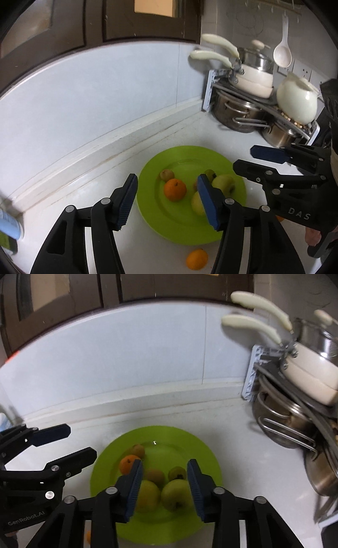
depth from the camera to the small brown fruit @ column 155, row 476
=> 20.2 cm
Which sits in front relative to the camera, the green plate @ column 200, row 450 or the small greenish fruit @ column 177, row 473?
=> the small greenish fruit
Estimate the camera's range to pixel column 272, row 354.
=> 28.5 cm
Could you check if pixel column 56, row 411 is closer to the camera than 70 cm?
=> yes
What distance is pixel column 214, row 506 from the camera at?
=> 6.4 cm
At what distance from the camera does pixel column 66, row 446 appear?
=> 28.4 cm
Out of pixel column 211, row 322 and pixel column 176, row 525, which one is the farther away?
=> pixel column 211, row 322
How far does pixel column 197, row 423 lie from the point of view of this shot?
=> 32.8 cm
